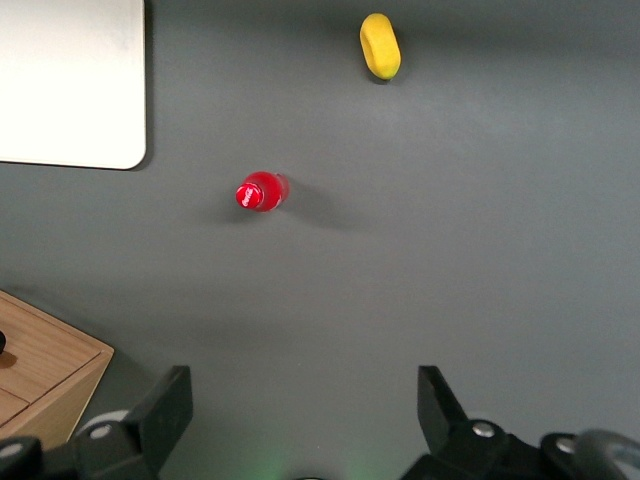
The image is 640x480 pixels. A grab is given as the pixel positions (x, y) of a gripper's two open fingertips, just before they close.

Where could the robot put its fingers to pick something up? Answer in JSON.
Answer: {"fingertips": [[229, 182], [283, 204]]}

